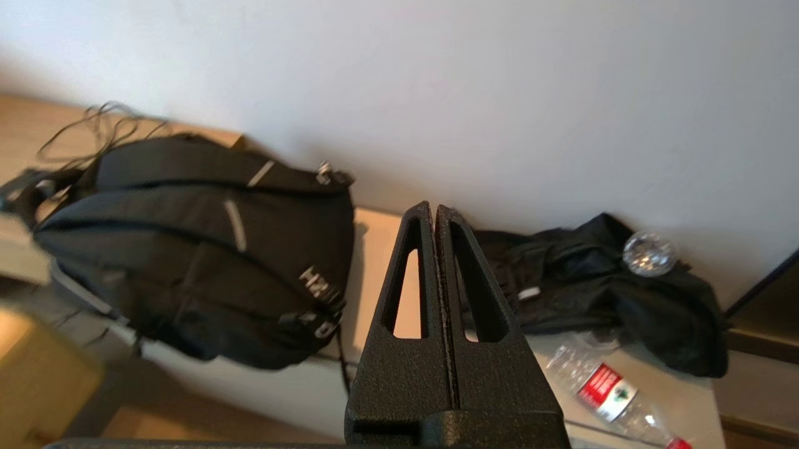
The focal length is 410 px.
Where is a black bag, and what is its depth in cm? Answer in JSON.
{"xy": [195, 236], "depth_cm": 51.2}
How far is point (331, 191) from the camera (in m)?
0.678
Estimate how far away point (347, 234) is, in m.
0.669
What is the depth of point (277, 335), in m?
0.527
